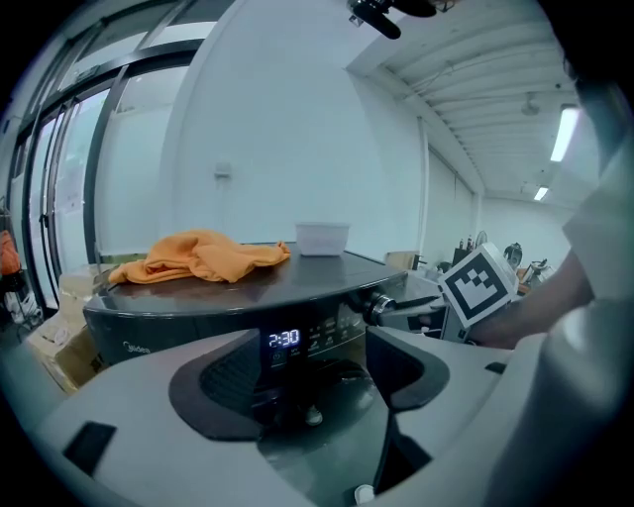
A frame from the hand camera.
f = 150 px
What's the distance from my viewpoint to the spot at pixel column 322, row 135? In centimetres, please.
Around 89.1 cm.
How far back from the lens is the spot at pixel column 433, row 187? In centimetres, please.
Around 180.2 cm.
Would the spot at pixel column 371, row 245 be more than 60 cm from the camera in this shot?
Yep.
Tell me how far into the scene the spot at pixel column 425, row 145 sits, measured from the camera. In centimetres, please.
Around 138.4 cm.
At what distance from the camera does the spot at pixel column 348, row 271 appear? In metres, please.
Around 0.300 m.
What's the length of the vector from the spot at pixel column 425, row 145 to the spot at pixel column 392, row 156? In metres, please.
Around 0.786 m.
